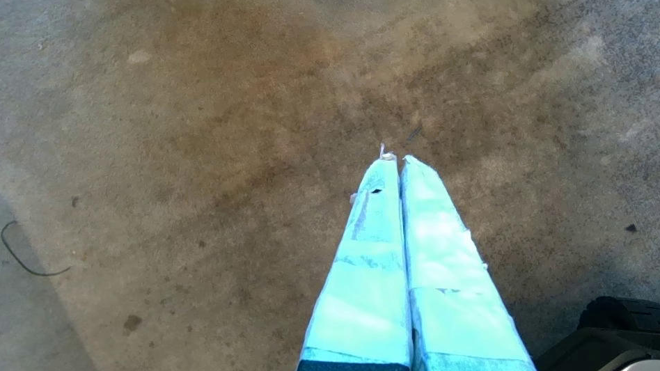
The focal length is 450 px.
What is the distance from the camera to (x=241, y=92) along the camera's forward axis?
0.590m

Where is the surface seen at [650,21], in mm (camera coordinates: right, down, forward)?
(421, -215, 569)

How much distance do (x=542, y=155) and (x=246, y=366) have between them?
18.66 inches

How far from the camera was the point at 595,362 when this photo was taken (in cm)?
34.6

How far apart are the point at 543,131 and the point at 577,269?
0.187 metres

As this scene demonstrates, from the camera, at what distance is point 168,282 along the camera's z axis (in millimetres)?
590

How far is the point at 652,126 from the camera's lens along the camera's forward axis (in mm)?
568

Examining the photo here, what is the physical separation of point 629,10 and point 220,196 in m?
0.588

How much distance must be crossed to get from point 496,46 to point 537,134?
128 millimetres

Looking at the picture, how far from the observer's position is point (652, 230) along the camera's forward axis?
56.7 centimetres

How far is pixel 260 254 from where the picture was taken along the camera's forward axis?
1.921 ft

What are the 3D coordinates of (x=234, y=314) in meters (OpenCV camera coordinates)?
(-0.123, 0.167, 0.585)

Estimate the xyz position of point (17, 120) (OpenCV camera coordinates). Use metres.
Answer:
(-0.403, -0.083, 0.605)

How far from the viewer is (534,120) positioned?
1.891ft

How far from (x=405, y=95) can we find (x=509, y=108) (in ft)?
0.453

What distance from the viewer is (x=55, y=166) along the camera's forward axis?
601 mm

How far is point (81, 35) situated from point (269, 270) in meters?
0.389

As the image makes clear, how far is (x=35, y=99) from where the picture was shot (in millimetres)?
604
